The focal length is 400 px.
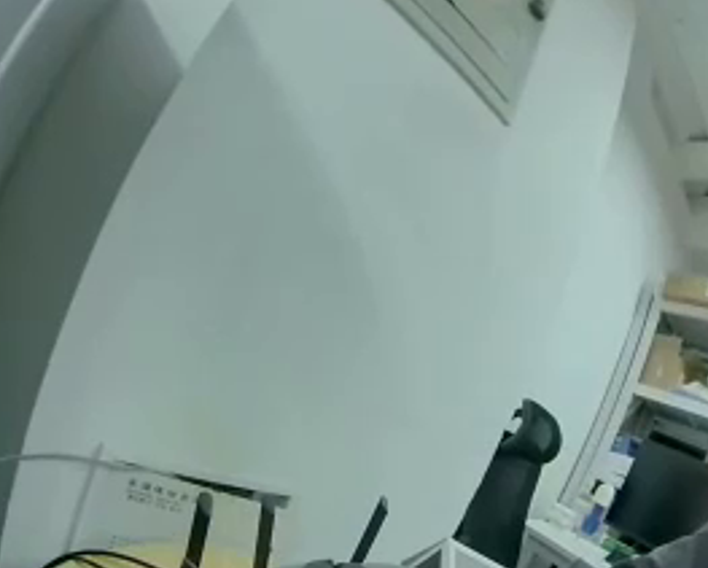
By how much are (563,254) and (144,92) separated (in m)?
0.944

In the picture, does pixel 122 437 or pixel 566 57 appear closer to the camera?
pixel 122 437

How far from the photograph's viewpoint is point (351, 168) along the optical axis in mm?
617

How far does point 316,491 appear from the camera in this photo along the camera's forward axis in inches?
25.05

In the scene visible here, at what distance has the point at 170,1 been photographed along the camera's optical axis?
2.005 ft

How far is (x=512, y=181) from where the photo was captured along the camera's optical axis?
2.700 ft

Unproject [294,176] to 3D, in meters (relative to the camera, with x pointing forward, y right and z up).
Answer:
(0.570, -0.082, 0.153)

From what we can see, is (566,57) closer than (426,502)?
No

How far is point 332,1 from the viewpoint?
1.877ft

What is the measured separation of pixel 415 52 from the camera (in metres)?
0.661

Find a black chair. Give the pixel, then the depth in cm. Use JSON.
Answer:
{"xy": [512, 472], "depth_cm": 110.4}

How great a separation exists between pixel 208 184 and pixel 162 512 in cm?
45.7

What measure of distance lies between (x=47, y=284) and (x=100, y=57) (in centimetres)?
38.1

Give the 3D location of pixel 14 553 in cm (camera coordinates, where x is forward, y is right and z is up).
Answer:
(37.5, -47.1, -35.0)

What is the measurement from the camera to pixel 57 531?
41.0 cm

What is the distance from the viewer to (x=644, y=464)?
130.2 cm

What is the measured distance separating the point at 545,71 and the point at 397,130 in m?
0.479
